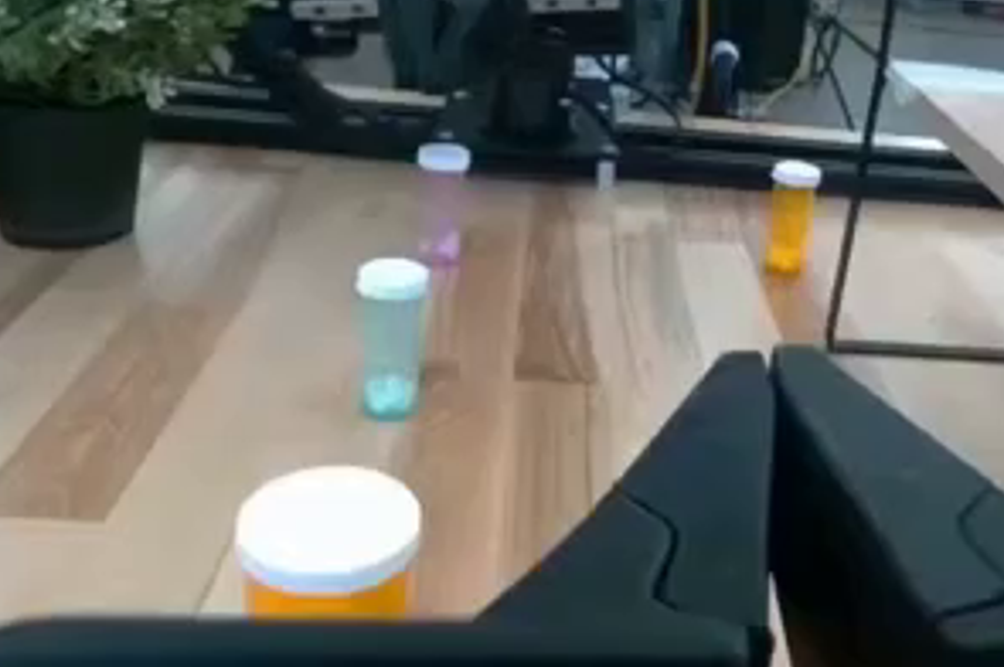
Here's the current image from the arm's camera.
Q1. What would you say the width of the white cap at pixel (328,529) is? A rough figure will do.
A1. approx. 4cm

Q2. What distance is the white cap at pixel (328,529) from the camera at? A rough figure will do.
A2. approx. 27cm

